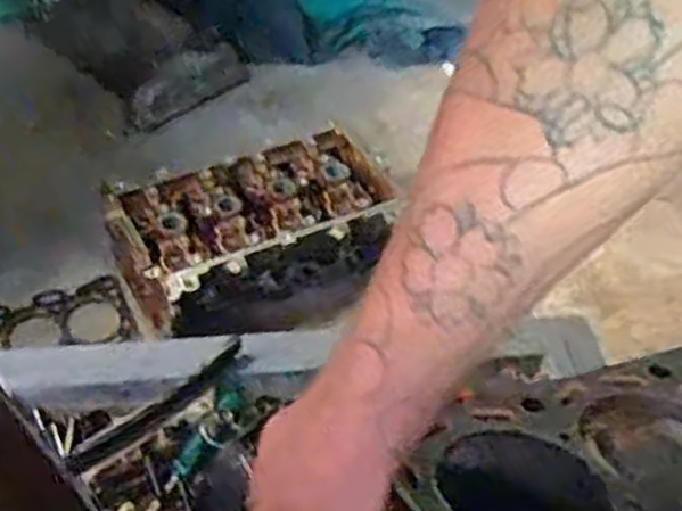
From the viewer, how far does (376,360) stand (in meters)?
0.323

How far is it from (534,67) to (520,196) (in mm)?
39

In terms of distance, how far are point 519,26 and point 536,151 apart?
0.120ft

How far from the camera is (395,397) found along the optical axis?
0.324 meters

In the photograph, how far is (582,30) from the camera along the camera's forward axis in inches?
10.41

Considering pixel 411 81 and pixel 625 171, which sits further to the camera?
pixel 411 81

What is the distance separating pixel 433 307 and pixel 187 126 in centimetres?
113.5

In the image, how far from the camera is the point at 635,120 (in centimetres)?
27.6

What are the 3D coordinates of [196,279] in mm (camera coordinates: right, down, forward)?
(-162, 27, 987)

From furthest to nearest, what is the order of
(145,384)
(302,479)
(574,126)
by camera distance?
(145,384) > (302,479) > (574,126)

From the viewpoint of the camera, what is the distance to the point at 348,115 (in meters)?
1.429

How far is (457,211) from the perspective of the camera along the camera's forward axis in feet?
0.980

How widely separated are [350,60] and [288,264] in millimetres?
550

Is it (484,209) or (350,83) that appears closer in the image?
(484,209)

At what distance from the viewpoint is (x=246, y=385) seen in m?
0.846

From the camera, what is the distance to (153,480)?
0.780 m

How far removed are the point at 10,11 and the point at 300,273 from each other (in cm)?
75.2

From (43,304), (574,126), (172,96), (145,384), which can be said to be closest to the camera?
(574,126)

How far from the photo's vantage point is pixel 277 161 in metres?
1.168

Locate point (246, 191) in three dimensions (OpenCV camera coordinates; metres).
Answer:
(-0.120, -0.080, 1.120)

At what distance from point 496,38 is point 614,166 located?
0.052 meters

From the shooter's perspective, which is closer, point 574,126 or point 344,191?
point 574,126

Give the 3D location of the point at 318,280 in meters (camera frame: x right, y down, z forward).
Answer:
(-0.030, 0.032, 1.120)
